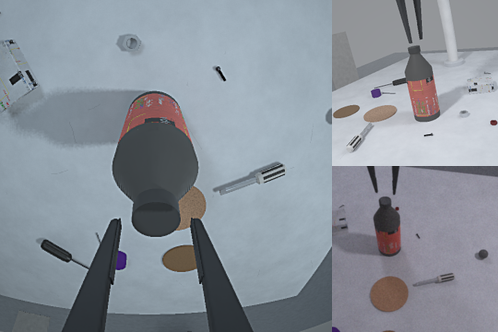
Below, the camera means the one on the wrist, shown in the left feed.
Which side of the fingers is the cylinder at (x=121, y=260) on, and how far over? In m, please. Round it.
left: 0.06 meters
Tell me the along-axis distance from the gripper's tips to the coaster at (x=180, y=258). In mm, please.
204 millimeters
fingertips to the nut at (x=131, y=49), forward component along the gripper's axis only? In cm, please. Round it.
19 centimeters
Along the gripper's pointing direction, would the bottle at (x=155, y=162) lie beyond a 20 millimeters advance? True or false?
true
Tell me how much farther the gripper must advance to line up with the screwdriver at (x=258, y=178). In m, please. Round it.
0.19 meters
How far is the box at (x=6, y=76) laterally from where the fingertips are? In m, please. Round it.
left: 0.19 meters
